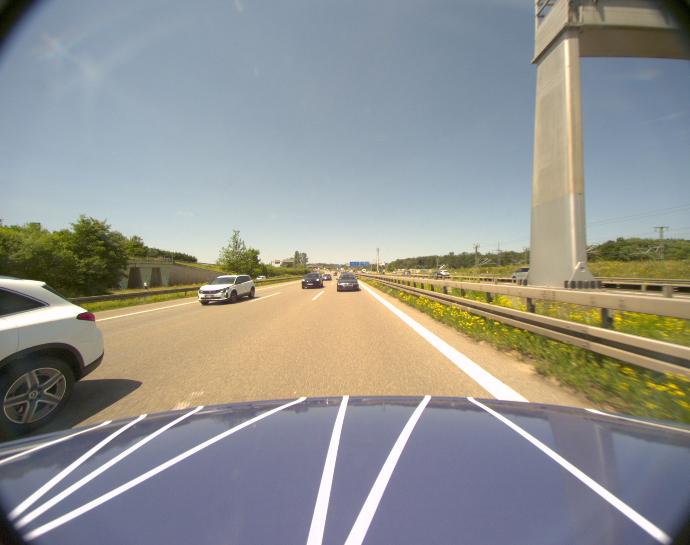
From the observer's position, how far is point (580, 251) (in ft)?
16.4

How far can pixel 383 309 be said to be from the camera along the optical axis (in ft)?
35.0

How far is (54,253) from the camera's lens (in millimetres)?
17895

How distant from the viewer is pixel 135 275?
4965 cm

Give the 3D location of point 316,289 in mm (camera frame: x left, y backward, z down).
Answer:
(3062, -24778, 1441)

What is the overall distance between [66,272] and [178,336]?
73.5 ft

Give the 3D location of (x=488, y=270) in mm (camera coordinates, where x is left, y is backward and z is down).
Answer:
(-31590, -53802, -1121)

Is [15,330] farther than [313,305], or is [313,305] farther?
[313,305]

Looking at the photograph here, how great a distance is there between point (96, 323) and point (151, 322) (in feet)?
24.3

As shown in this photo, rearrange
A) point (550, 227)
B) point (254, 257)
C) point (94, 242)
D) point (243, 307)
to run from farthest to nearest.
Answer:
point (254, 257) > point (94, 242) > point (243, 307) > point (550, 227)

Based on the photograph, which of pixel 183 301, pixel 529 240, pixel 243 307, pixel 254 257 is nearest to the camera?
pixel 529 240

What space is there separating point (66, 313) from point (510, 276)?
4832cm

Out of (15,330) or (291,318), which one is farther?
(291,318)

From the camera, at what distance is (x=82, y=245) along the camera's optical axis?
69.5 ft

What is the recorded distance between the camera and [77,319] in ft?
10.3

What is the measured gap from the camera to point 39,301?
2.81 m

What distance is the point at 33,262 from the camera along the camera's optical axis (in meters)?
19.0

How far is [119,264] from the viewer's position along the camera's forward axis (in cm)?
2386

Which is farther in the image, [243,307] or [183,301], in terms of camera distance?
[183,301]

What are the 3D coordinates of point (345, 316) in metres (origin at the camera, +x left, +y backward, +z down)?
(0.03, -9.18, 1.55)

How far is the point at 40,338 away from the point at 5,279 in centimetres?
2692

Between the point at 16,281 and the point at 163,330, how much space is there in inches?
767

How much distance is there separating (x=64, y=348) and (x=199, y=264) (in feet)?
259
